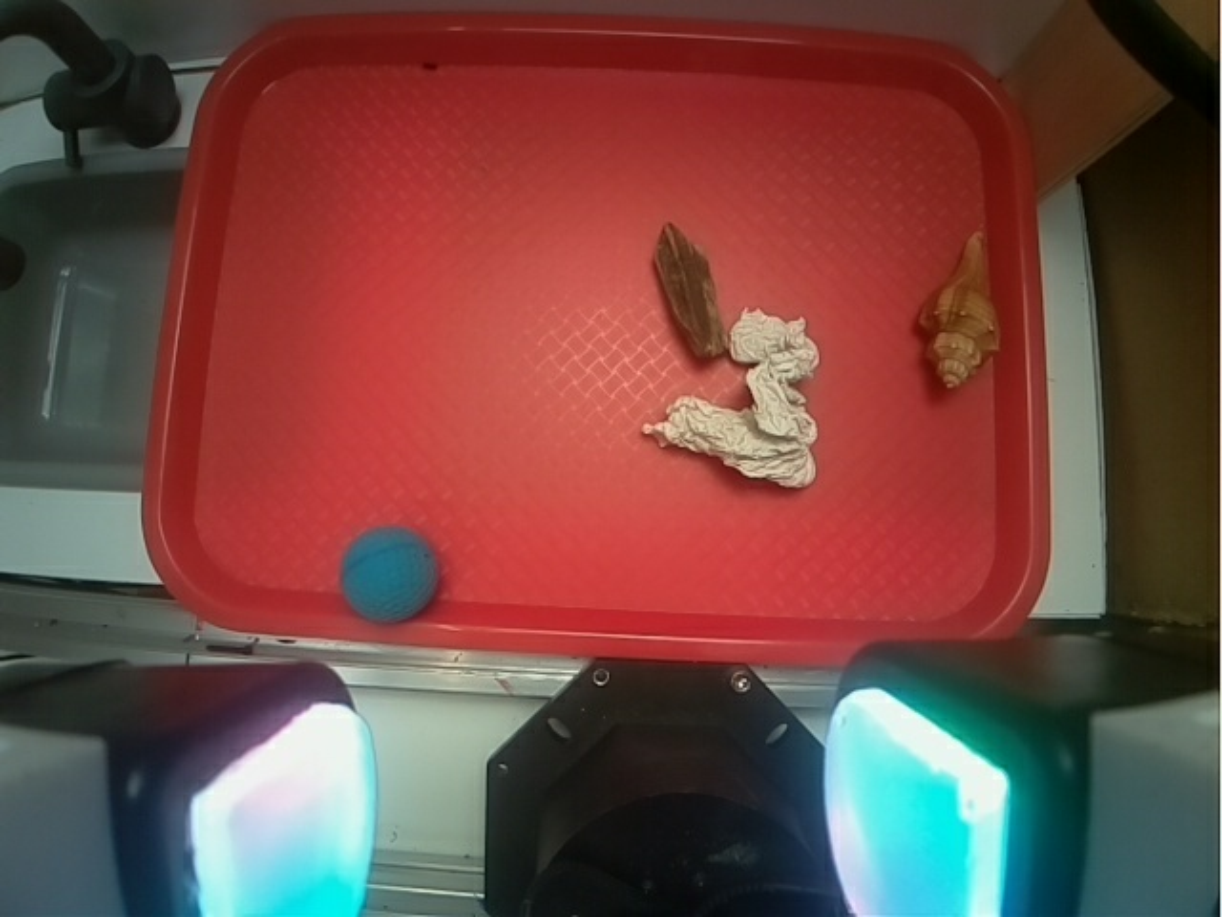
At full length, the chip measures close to 6.7 cm.
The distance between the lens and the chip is 28.7 cm.
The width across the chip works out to 2.3 cm.
